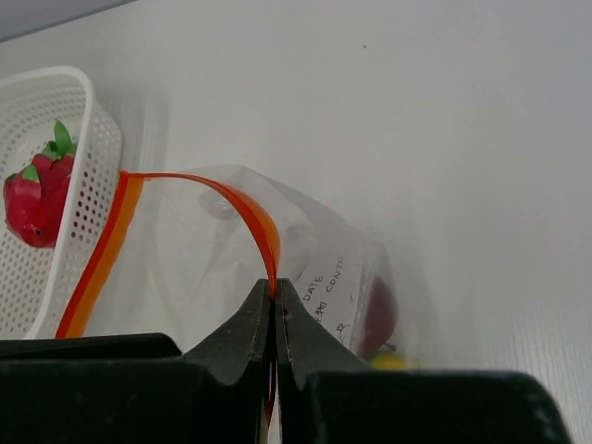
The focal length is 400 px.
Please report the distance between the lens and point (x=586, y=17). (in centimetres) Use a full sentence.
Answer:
The camera is separated from point (x=586, y=17) by 39.3 centimetres.
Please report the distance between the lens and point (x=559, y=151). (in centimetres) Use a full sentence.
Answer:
The camera is separated from point (x=559, y=151) by 35.9 centimetres.
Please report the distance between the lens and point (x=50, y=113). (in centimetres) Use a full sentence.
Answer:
The camera is separated from point (x=50, y=113) by 54.5 centimetres.
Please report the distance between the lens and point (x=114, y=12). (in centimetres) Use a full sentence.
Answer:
The camera is separated from point (x=114, y=12) by 62.7 centimetres.
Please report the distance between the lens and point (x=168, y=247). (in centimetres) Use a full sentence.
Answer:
The camera is separated from point (x=168, y=247) by 45.2 centimetres.
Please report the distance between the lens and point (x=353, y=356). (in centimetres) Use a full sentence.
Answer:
The camera is separated from point (x=353, y=356) by 8.0 centimetres.
